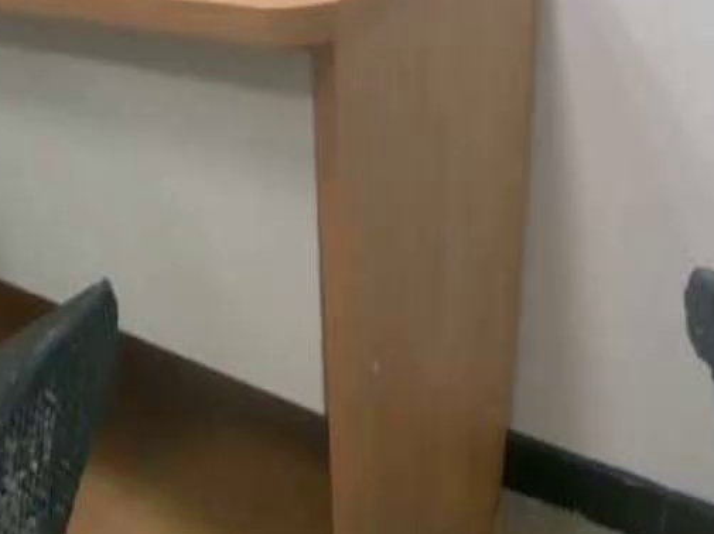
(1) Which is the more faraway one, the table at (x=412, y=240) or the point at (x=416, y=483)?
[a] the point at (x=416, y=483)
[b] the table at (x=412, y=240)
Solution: [a] the point at (x=416, y=483)
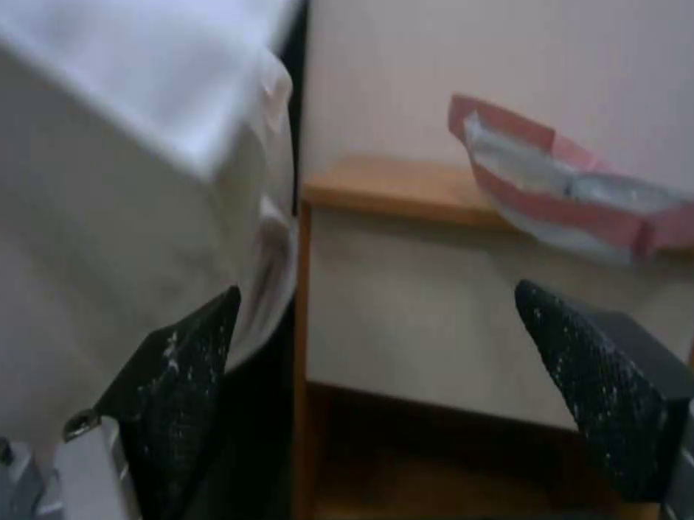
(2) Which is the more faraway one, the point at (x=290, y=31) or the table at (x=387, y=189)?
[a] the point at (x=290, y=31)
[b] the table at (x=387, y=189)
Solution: [a] the point at (x=290, y=31)
